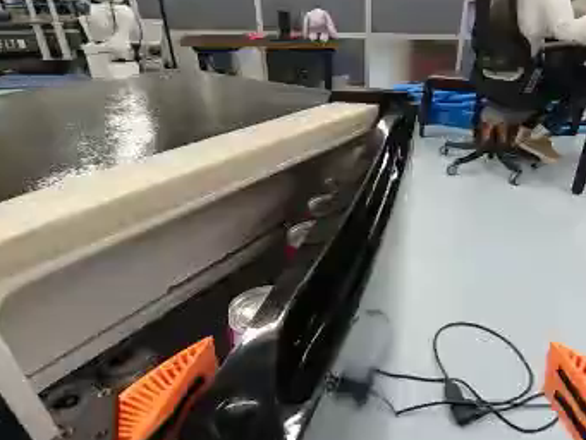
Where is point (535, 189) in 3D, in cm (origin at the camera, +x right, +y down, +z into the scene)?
(140.1, -18.7, 219.3)

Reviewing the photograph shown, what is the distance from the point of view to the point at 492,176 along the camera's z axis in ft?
7.922

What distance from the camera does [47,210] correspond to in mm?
262

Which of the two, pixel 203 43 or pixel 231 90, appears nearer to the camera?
pixel 231 90

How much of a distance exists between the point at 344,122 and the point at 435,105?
10.532ft

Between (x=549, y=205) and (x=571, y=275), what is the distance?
706 millimetres

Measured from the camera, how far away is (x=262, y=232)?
0.515 m

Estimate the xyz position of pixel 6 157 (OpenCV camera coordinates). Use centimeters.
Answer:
(-20.2, -4.3, 35.2)

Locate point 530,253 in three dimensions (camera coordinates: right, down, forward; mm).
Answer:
(1024, 139, 1620)

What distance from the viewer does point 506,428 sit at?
903 millimetres

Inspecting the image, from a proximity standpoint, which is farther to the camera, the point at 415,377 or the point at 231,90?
the point at 415,377

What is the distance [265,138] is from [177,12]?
3.267 metres

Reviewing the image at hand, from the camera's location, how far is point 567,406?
5.33 inches

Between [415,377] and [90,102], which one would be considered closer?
[90,102]

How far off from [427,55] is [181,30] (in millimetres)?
2038

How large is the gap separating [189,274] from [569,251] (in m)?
1.752

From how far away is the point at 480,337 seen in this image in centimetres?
120.9

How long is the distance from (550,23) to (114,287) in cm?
239.6

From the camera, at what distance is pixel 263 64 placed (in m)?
3.471

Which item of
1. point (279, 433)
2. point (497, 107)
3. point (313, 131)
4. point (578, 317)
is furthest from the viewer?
point (497, 107)

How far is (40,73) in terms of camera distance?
18.193 ft

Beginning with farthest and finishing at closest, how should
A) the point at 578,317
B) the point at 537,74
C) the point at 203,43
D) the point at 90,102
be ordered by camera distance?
the point at 203,43
the point at 537,74
the point at 578,317
the point at 90,102

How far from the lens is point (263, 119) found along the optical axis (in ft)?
1.426
